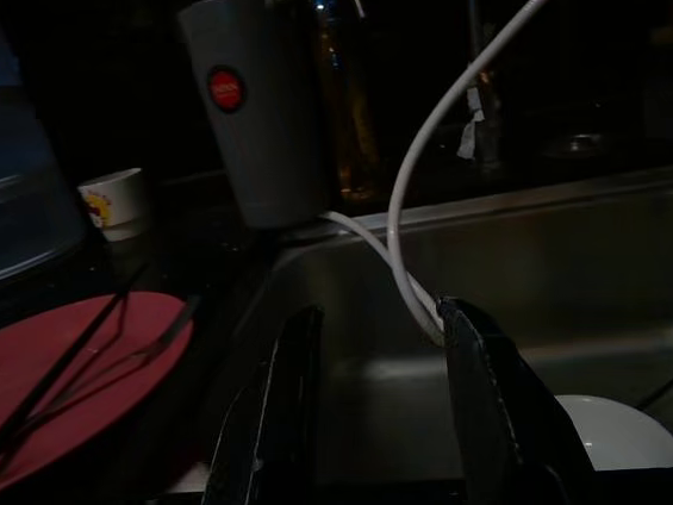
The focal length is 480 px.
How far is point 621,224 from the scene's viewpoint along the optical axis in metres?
0.496

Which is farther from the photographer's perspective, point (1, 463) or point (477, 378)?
point (1, 463)

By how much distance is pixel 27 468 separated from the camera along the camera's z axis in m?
0.217

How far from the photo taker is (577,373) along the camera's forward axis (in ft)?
1.662

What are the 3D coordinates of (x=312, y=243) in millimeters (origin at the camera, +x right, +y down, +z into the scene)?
(-29, -11, 563)

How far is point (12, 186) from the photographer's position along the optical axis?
0.579 meters

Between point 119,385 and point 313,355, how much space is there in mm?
231

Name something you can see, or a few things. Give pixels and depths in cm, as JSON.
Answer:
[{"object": "white dish", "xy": [618, 432], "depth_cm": 39.9}]

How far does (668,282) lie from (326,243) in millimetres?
369

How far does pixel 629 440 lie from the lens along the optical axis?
39.2cm

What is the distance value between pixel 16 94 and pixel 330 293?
1.503 ft

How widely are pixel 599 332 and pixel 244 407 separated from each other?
0.553m

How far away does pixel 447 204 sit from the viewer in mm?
549

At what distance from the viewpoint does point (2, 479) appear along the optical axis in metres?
0.213

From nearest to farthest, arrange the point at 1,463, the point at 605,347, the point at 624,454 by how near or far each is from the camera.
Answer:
the point at 1,463 < the point at 624,454 < the point at 605,347

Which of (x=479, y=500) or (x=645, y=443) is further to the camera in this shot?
(x=645, y=443)

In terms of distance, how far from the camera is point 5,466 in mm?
227

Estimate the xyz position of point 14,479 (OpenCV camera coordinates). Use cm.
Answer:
(-13.8, 9.8, 20.9)
